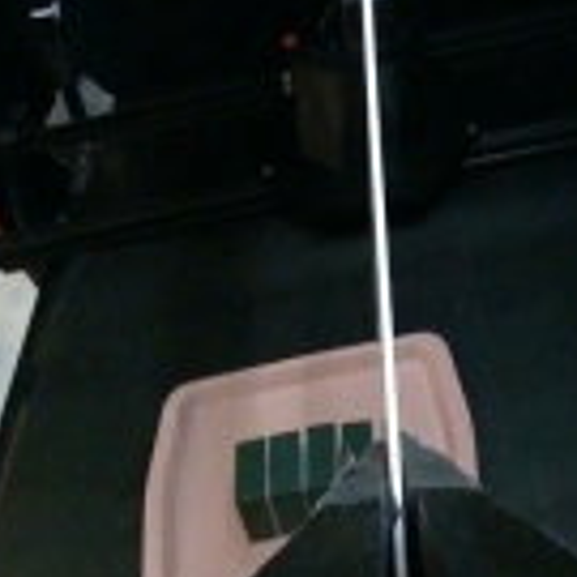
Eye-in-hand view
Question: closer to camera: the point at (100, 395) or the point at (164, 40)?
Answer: The point at (100, 395).

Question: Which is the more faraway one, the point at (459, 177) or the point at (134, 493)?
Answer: The point at (459, 177).

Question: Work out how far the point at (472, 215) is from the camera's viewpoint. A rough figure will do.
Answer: About 0.60 meters.

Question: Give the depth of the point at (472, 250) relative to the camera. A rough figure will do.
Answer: About 0.57 meters.

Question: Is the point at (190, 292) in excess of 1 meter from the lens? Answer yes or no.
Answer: No.

